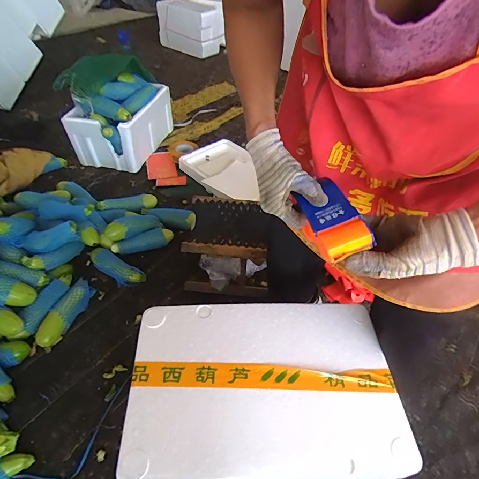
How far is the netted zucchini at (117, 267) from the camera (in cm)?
110.1
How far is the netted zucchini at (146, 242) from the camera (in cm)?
117.0
